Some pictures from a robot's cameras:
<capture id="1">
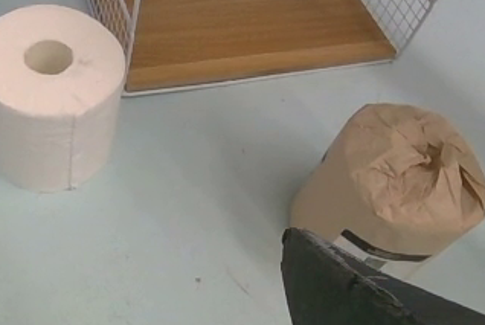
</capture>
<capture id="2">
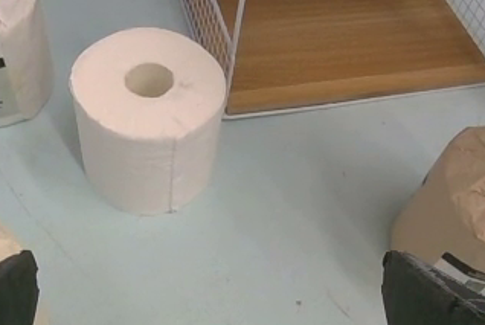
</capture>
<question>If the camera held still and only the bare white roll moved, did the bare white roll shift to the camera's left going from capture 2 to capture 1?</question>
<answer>Yes.</answer>
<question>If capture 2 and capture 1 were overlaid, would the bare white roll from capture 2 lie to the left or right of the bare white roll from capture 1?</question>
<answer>Right.</answer>
